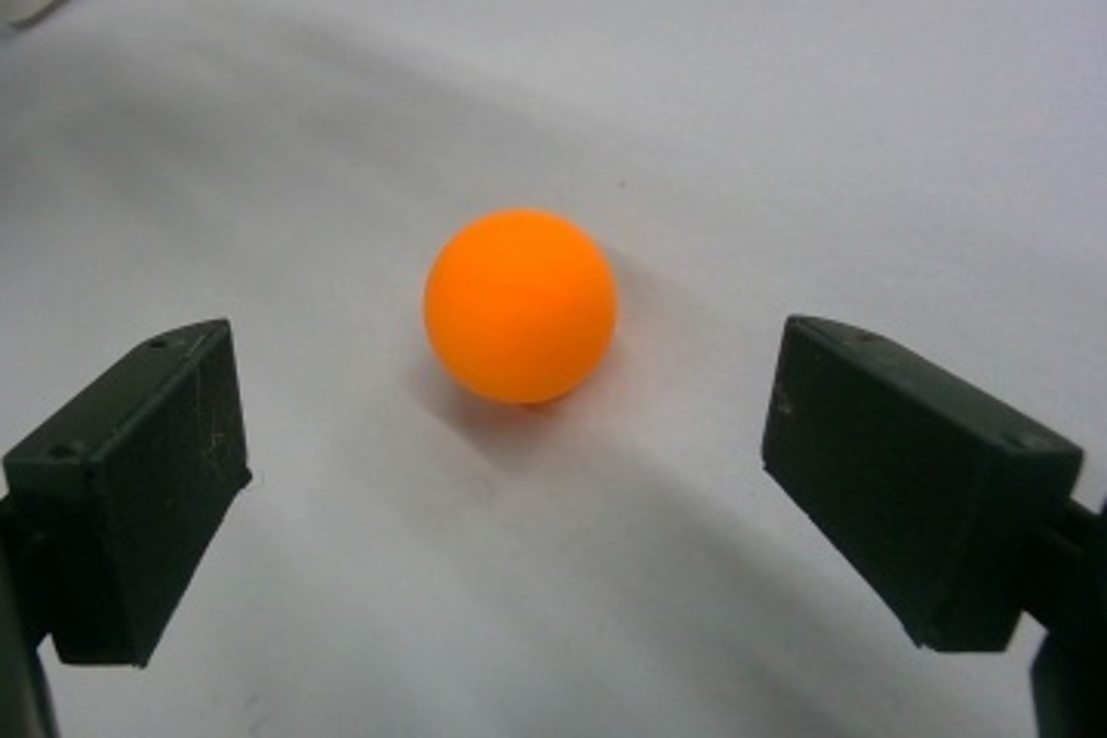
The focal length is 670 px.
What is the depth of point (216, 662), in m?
0.14
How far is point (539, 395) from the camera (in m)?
0.13
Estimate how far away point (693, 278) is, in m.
0.15
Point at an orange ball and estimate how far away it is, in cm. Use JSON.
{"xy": [518, 305], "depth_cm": 12.6}
